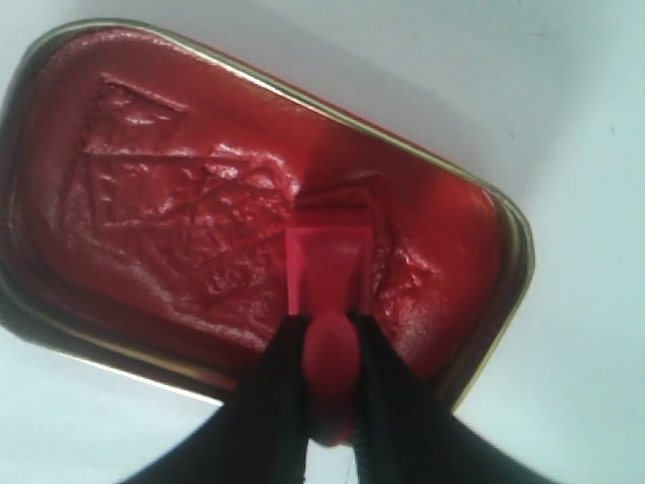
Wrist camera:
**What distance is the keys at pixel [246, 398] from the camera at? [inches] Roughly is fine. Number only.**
not in frame

